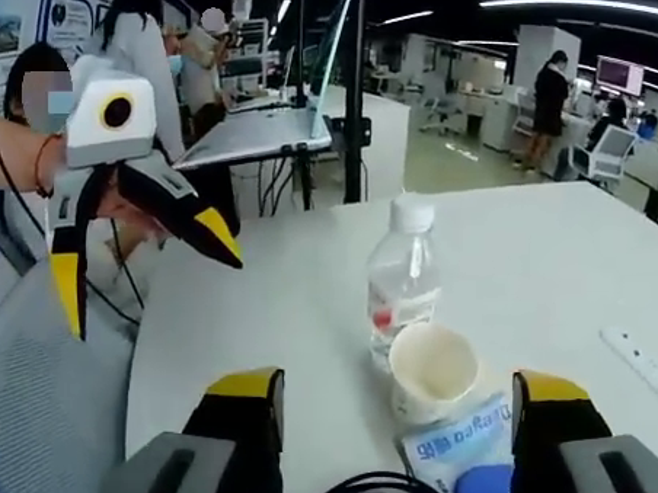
Operator: What is the true 3D distance from pixel column 456, row 383 to pixel column 489, row 247? Report lengths in inches.
Robot: 13.0 inches.
Operator: Depth reading at pixel column 456, row 383? Report lengths in inches.
Robot: 7.6 inches.
Operator: I'd like the distance from the camera to pixel column 281, row 351. Report lengths in inches.
Robot: 12.7 inches.
Operator: What is the distance between the camera and pixel column 597, row 147? Report lengths in inches.
Robot: 68.9 inches.
